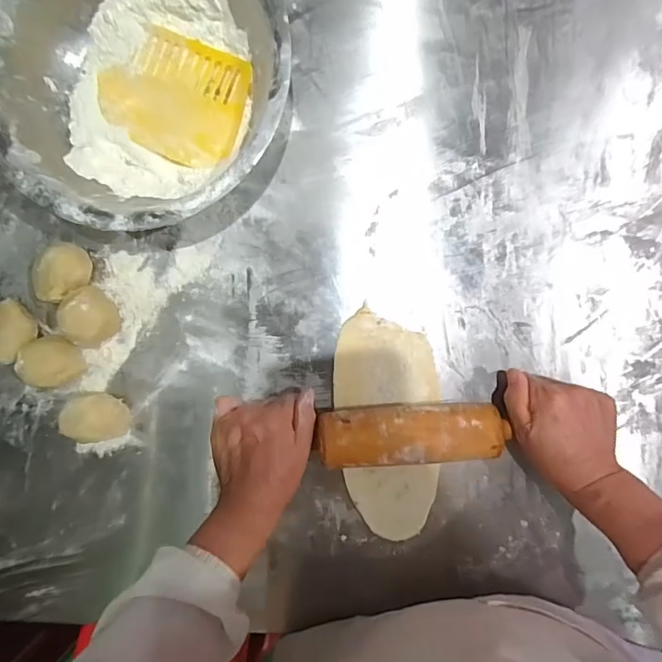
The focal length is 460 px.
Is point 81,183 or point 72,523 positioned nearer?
point 81,183

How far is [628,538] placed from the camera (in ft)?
1.183

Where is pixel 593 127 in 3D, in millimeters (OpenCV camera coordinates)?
(266, -206, 467)

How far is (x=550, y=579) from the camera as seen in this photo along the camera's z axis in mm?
473

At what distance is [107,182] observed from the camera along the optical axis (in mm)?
462

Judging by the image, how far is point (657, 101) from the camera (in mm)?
460

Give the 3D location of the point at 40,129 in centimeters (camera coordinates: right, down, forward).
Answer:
(-28.0, -19.4, 44.3)

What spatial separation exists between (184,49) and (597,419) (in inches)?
20.89

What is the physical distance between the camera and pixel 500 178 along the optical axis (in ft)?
1.533

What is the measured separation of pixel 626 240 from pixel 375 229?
25.3 centimetres

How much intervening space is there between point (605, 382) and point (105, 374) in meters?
0.519

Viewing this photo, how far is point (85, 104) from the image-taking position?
47.2cm

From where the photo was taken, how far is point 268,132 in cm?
38.9

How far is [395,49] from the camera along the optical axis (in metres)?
0.462

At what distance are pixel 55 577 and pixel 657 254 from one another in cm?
72.2

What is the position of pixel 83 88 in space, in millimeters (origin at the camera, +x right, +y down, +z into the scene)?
(-253, -248, 471)

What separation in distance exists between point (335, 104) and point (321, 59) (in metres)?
0.047

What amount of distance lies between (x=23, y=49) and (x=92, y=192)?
14.2 cm

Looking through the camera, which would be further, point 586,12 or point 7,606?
point 7,606

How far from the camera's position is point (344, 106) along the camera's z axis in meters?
0.468
